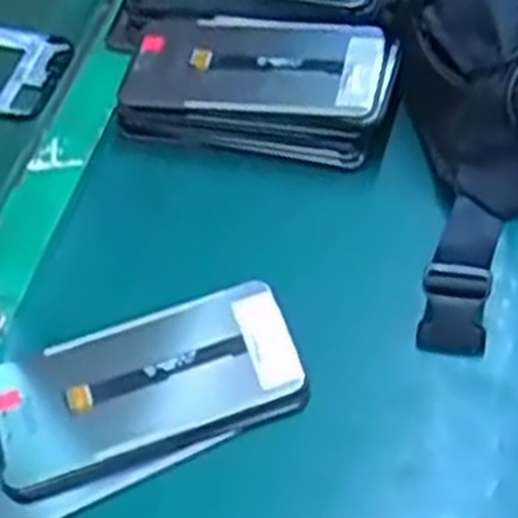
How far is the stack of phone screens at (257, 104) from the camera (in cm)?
58.6
